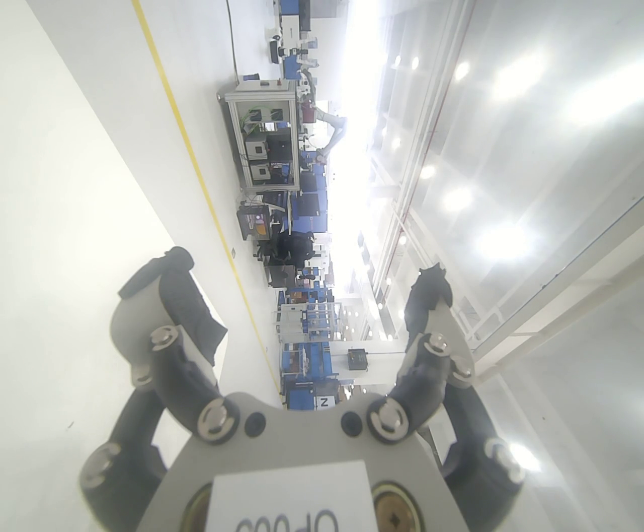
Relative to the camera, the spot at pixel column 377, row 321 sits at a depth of seven hundred twenty-seven centimetres.
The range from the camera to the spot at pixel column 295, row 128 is three hundred three centimetres.
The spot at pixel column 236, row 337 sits three hundred five centimetres from the camera.
